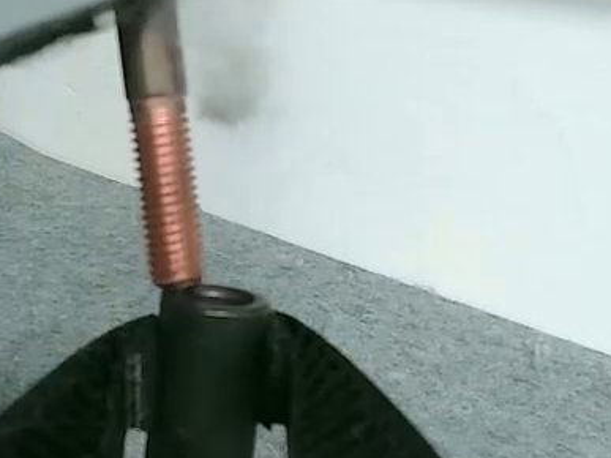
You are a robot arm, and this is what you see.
* **the black cylindrical sleeve located at (201, 427) camera range:** 108 millimeters
* **point (38, 334)/point (292, 128) closer to camera:** Point (38, 334)
* **point (515, 285) camera distance:** 479 millimeters
* **viewer distance to point (106, 326):** 410 millimeters
* **point (382, 141) depth (from camera):** 499 millimeters
* **point-to-point distance the black cylindrical sleeve located at (201, 427)–point (292, 128):** 437 millimeters
* **point (344, 157) observed depth:** 516 millimeters
* **Euclidean point (278, 455)–point (344, 157):** 245 millimeters
